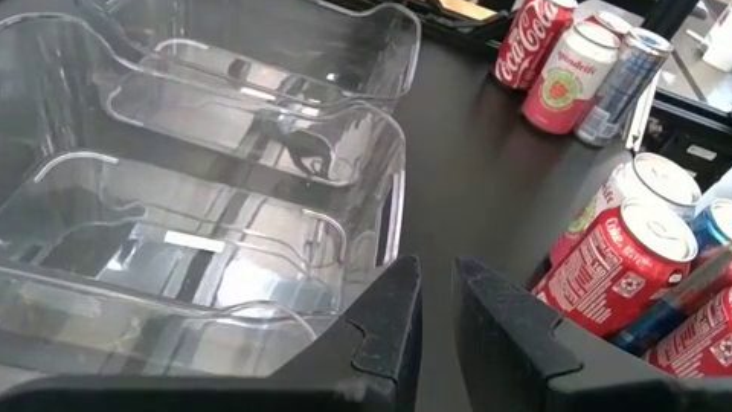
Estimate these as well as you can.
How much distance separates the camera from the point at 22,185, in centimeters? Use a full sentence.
The estimated depth of the point at 22,185 from the camera is 35.4 cm.
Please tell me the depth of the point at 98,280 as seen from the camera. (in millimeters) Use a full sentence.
The z-distance from the camera to the point at 98,280 is 326 mm.
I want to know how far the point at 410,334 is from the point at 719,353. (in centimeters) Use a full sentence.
In the real scene, the point at 410,334 and the point at 719,353 are separated by 32.2 cm, point to point.
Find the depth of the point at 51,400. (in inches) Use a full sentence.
The point at 51,400 is at a depth of 1.4 in.
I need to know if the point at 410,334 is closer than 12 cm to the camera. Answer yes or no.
yes
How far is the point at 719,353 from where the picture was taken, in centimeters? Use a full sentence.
The distance from the camera to the point at 719,353 is 30.2 cm.
